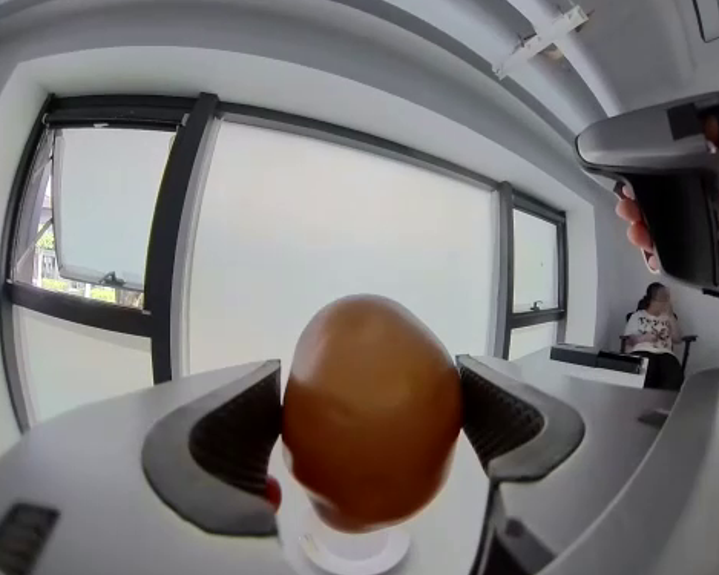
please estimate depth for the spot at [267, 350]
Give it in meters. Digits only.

0.88

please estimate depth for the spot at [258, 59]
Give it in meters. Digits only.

0.46

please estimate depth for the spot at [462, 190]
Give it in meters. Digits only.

1.16

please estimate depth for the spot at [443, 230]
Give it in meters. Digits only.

1.13

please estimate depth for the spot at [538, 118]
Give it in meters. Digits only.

0.80

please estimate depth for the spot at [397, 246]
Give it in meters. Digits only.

1.04

